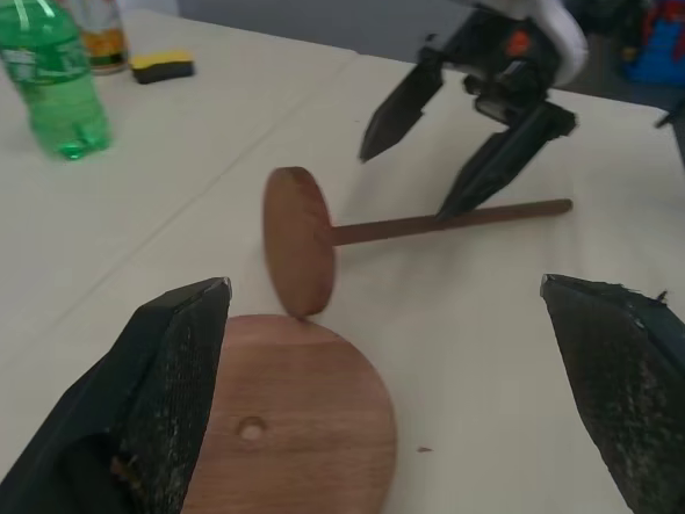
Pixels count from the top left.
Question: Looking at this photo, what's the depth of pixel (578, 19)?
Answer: I'd say 9.2 in.

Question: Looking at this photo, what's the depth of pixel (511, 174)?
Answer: I'd say 9.3 in.

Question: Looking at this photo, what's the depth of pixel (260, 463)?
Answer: I'd say 8.4 in.

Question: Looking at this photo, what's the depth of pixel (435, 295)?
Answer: I'd say 12.1 in.

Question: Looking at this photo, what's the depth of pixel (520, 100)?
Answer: I'd say 9.4 in.

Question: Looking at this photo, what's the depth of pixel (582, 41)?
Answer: I'd say 8.9 in.

